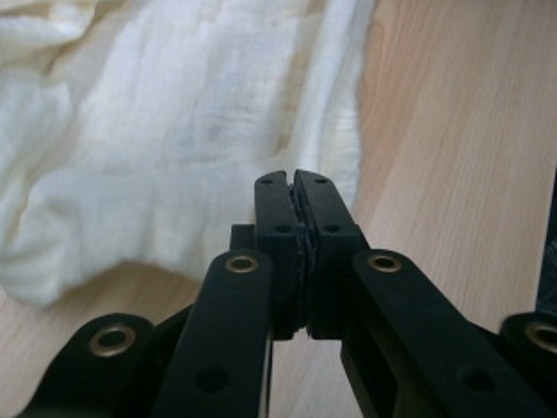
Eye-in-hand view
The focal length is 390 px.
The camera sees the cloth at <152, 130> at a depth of 6.2 inches.
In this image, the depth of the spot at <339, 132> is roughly 7.0 inches.
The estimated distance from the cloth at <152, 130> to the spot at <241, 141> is 1.5 inches.
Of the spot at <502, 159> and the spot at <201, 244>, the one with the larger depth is the spot at <502, 159>.
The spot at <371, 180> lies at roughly 7.0 inches from the camera.
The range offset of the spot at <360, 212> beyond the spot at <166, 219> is 1.4 inches.
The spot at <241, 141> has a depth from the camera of 6.5 inches.
